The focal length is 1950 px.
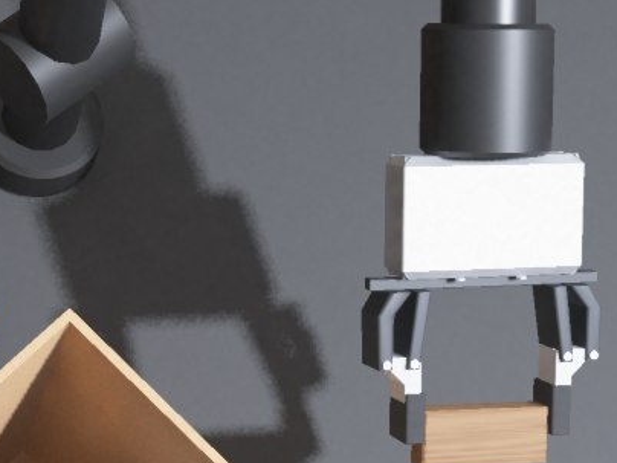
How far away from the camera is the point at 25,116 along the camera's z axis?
1.136m

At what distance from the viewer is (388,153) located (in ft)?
4.260

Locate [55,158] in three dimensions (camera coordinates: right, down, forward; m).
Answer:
(-0.156, -0.045, 1.200)

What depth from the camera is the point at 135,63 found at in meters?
1.280

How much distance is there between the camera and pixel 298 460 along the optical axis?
1197mm

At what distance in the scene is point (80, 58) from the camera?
1.105 m

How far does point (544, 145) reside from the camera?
0.986 metres

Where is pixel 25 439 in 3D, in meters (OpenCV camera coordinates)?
(-0.165, 0.121, 1.129)

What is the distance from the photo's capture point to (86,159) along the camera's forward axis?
1208mm

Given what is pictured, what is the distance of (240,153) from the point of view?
4.173 feet

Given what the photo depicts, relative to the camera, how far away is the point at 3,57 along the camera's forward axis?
1108 millimetres
